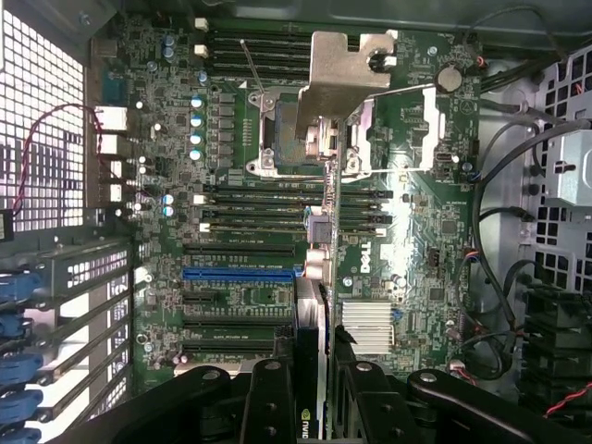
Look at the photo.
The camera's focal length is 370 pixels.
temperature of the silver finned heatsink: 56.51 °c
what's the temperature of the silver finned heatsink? it's 56.51 °c.
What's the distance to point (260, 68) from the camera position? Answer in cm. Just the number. 29.2
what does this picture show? a black robot gripper holding an expansion card over the green board inside an open computer case.
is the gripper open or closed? it's closed around the card.
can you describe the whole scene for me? it's a look down into an open computer case with a big green circuit board full of slots, connectors and chips. a black gripper reaches in from the bottom, holding a card with a metal bracket upright over the board. there are cables and black plastic parts on the right, and metal mesh with blue clips on the left.
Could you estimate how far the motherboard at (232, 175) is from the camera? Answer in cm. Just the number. 29.7
